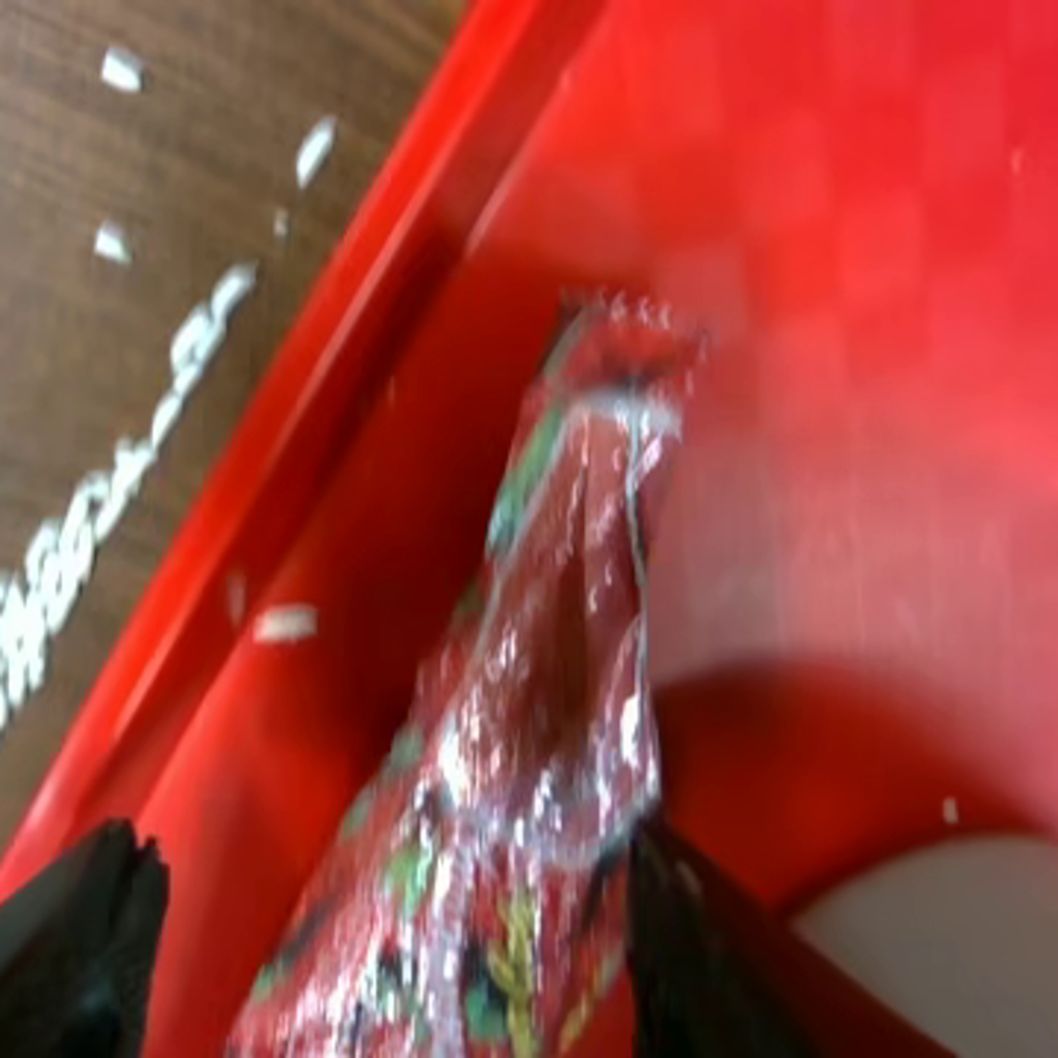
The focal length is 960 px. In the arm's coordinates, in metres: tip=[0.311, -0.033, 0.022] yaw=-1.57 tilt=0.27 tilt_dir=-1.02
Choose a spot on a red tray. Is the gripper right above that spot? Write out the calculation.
Red tray: at (956, 195)
Where the gripper would land: (329, 711)
Offset right in the picture ≈ 0.084 m
Offset up in the picture ≈ 0.066 m
Picture right, in the arm's axes = (cos(yaw), sin(yaw)) = (cos(-1.57), sin(-1.57)) = (0.001, -1.000)
Picture up, in the arm's axes = (-sin(yaw), cos(yaw)) = (1.000, 0.001)
Move = offset right * picture right + offset up * picture up = 0.084 * (0.001, -1.000) + 0.066 * (1.000, 0.001) = (0.066, -0.084) m
New position = tip + move = (0.311, -0.033) + (0.066, -0.084) = (0.377, -0.117) m
Length of the move = sqrt(0.066^2 + (-0.084)^2) = 0.107 m
Lined up (within 0.02 m)? 0.107 >= 0.02, so no
